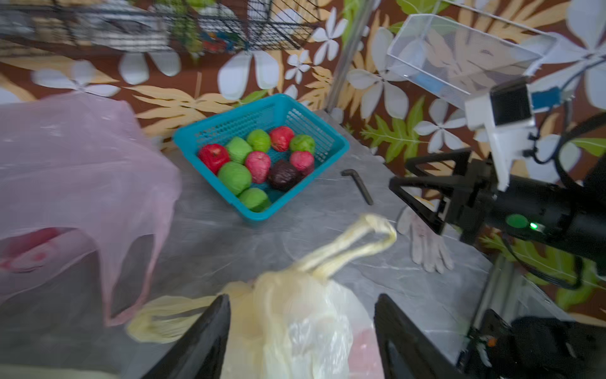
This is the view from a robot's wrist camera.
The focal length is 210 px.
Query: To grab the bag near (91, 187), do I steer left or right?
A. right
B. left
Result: B
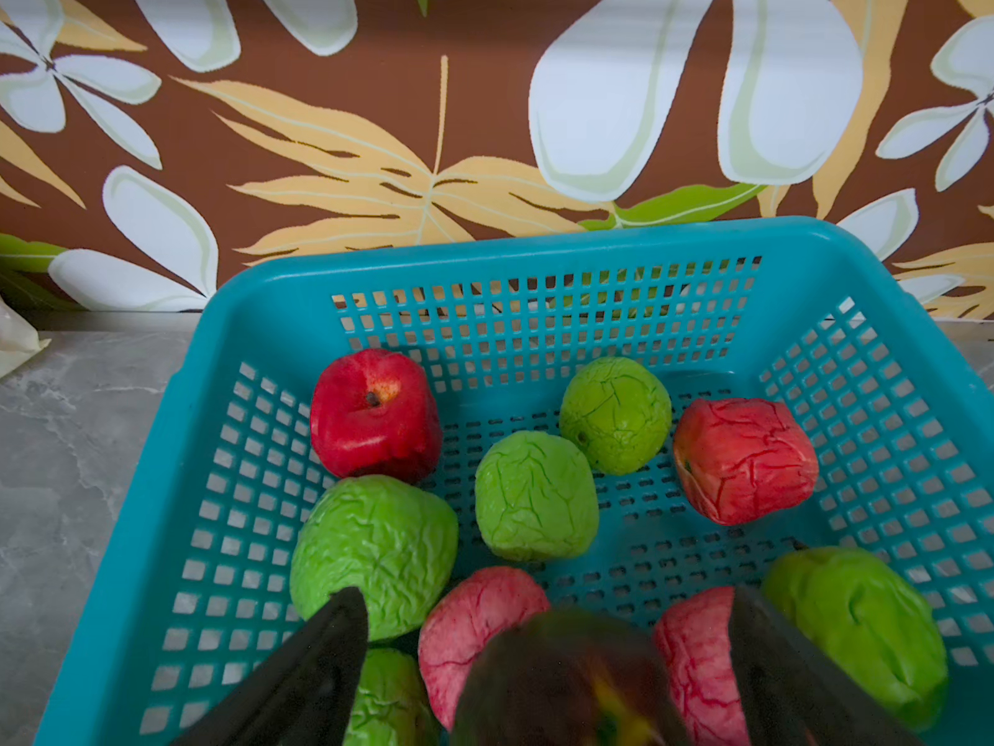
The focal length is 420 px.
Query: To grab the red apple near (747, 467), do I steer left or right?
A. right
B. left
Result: A
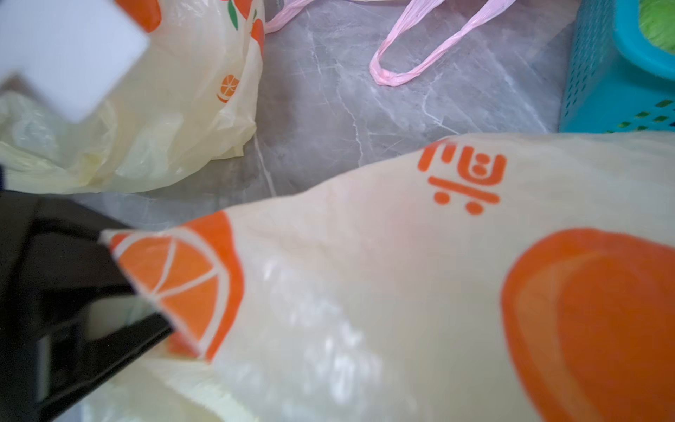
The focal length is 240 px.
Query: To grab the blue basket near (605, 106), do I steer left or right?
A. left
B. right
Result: B
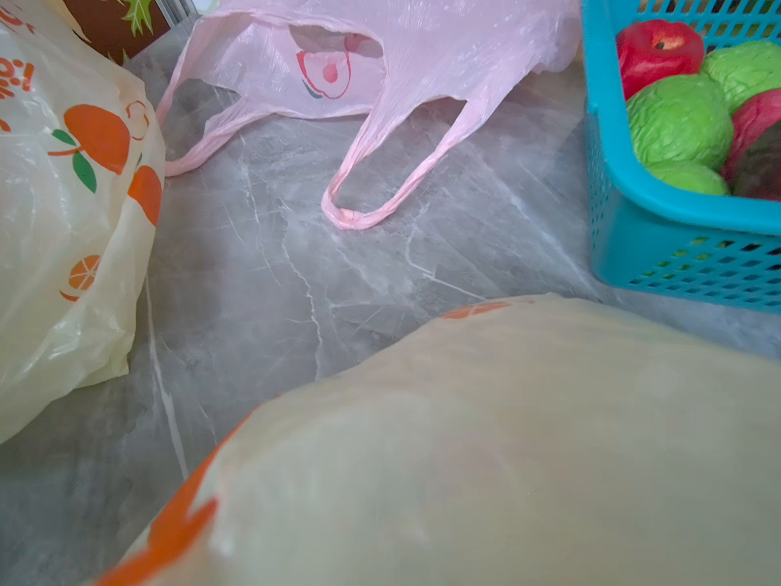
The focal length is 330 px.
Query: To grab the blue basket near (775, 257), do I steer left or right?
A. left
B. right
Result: B
